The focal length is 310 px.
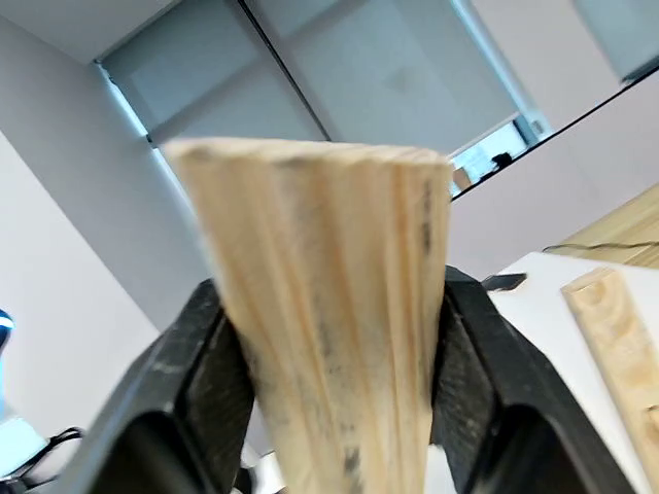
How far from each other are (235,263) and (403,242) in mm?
31

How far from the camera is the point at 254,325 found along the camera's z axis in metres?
0.062

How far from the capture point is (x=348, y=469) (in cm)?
7.6

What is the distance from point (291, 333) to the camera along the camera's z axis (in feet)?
0.204

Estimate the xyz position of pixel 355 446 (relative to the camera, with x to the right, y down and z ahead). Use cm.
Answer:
(0.5, 4.4, 7.4)

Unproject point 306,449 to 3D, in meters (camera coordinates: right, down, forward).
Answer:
(-0.007, 0.045, 0.074)

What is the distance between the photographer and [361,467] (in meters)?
0.076

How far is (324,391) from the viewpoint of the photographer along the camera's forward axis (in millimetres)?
68

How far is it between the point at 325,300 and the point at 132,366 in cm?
3.7

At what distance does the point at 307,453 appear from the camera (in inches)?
2.94

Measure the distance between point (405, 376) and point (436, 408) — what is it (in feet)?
0.047

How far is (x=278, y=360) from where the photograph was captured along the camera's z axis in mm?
65

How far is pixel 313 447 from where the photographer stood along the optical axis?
7.4cm

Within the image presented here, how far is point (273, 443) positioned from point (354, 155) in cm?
6.9

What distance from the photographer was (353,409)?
70 millimetres

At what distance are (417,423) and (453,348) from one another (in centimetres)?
2.5

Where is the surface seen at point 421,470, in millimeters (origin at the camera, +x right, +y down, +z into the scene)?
(23, 56, 83)

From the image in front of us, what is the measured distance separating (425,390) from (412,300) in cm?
2.5
